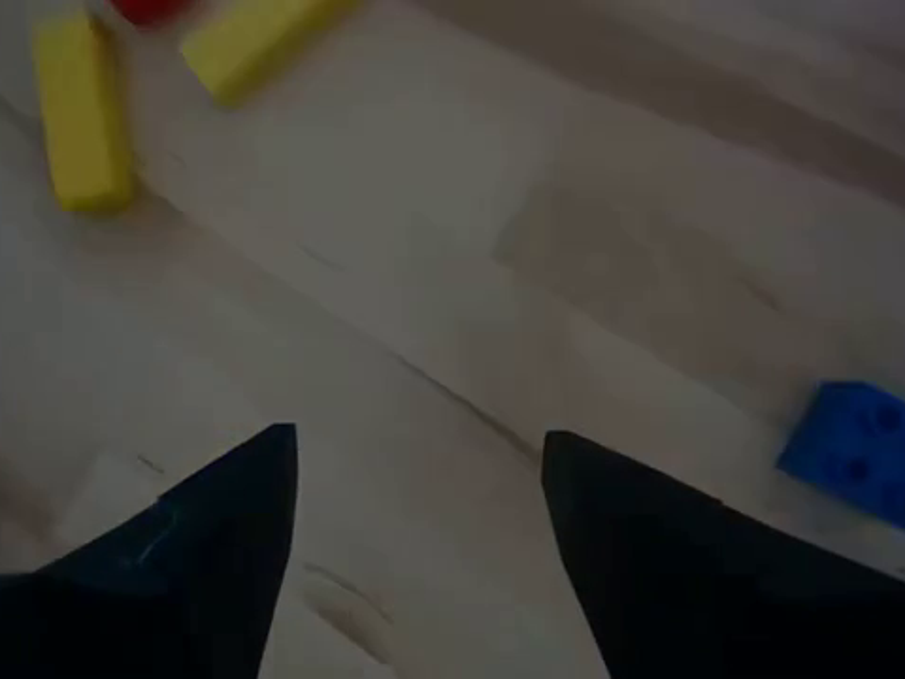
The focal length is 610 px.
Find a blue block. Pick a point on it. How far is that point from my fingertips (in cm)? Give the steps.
Where the fingertips would meet: pixel (430, 446), depth ≈ 10.9 cm
Blue block: pixel (875, 449), depth ≈ 16.9 cm
Forward = object depth - fingertip depth = 16.9 - 10.9 = 6.0 cm
Right of the fingertips ≈ 13.1 cm
Down from the fingertips ≈ 1.2 cm
Straight-line distance = √(forward² + right² + down²) = √(6.0² + 13.1² + 1.2²) = 14.5 cm
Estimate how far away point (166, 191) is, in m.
0.237
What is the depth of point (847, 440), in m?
0.172
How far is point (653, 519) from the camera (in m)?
0.072
